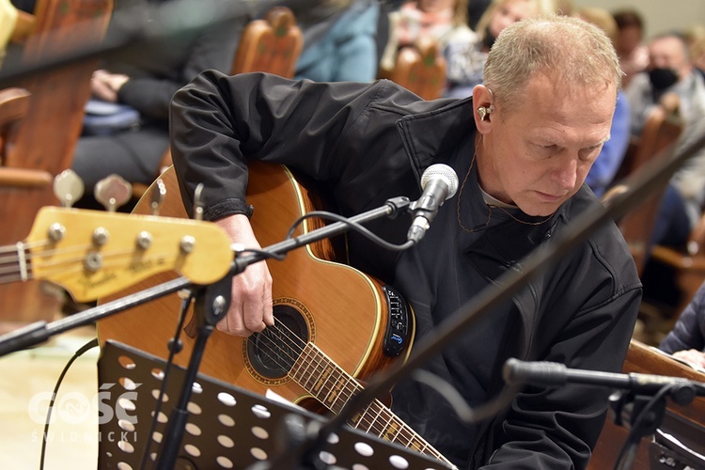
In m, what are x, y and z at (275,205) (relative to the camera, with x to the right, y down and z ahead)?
(-0.19, -0.07, 4.39)

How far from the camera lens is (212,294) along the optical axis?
9.09 ft

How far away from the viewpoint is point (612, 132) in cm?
973

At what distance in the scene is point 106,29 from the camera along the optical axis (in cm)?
201

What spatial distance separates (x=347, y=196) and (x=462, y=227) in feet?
1.20

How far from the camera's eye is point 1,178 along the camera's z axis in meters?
6.45

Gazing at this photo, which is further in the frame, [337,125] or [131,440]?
[337,125]

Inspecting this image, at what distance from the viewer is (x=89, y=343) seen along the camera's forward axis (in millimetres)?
4141

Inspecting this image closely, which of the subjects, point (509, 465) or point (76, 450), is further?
point (76, 450)

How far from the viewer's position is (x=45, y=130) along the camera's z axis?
6.77 meters

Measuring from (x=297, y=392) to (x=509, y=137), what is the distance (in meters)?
0.77

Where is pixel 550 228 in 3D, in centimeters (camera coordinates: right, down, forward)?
(47, -1, 409)

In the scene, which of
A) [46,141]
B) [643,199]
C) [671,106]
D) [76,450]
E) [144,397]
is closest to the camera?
[643,199]

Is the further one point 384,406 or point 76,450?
point 76,450

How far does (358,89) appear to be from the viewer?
4496 mm

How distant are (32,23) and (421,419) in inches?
122

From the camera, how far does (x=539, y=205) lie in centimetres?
387

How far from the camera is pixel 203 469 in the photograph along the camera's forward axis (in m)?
3.39

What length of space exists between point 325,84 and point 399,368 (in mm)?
2451

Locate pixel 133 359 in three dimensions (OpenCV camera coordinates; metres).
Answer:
(-0.40, 0.23, 3.20)

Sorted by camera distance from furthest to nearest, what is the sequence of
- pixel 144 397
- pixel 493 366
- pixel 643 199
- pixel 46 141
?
pixel 46 141, pixel 493 366, pixel 144 397, pixel 643 199

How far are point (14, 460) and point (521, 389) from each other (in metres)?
2.03

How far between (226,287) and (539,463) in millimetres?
1118
